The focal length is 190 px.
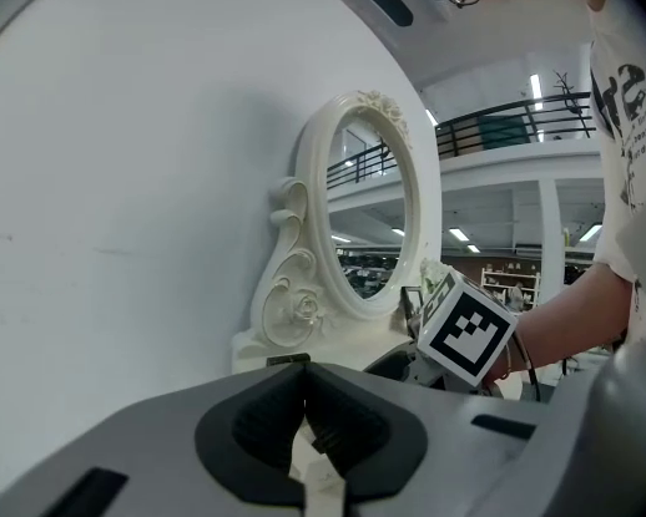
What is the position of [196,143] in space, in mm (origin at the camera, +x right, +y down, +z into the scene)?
(-220, -211, 267)

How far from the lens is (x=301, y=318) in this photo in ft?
1.09

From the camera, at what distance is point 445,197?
3.00 meters

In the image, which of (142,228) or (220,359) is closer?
(142,228)

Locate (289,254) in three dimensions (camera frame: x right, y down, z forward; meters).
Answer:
(-0.059, -0.007, 0.332)

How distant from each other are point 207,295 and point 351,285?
304 millimetres

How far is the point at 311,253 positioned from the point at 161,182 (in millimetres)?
294

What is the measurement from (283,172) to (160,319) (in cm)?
36.9

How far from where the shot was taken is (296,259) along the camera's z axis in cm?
34.0

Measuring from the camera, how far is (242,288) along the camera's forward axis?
0.33 m

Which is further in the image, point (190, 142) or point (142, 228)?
point (190, 142)

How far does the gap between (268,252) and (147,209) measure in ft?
0.75

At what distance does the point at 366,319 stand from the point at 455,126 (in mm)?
3895

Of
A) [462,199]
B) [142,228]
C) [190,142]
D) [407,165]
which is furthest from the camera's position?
[462,199]

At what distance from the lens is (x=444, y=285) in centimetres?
18.2

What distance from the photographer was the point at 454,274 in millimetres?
176

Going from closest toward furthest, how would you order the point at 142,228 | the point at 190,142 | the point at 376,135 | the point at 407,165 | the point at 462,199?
the point at 142,228 → the point at 190,142 → the point at 376,135 → the point at 407,165 → the point at 462,199

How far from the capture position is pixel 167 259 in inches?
9.79

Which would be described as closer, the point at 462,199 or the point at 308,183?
the point at 308,183

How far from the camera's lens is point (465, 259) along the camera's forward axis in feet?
18.00

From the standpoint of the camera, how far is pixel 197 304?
0.28 meters

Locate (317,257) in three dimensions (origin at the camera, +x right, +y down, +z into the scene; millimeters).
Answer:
(-11, -3, 368)
